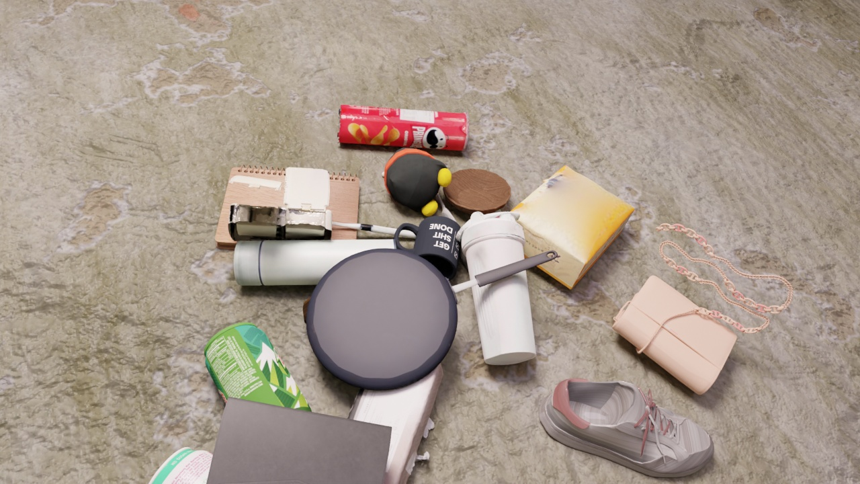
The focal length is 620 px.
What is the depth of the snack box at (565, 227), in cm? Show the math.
Opposite edges: (605, 189), (538, 267)
True span across the view ≈ 16.8 cm
Apparent span = √((605 − 538)² + (267 − 189)²) = 103 px
Distance from the camera = focal length × true span ÷ apparent span = 620 × 16.8 ÷ 103 = 101.1 cm
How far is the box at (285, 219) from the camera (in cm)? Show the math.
Opposite edges: (229, 211), (331, 212)
True span across the view ≈ 14.2 cm
Apparent span = √((331 − 229)² + (212 − 211)²) = 102 px
Distance from the camera = focal length × true span ÷ apparent span = 620 × 14.2 ÷ 102 = 86.3 cm
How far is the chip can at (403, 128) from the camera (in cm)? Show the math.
Opposite edges: (339, 124), (467, 132)
True span across the view ≈ 23.2 cm
Apparent span = √((467 − 339)² + (132 − 124)²) = 128 px
Distance from the camera = focal length × true span ÷ apparent span = 620 × 23.2 ÷ 128 = 112.4 cm
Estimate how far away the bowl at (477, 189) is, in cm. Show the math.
Opposite edges: (443, 191), (510, 191)
True span across the view ≈ 11.6 cm
Apparent span = 510 − 443 = 67 px
Distance from the camera = focal length × true span ÷ apparent span = 620 × 11.6 ÷ 67 = 107.3 cm
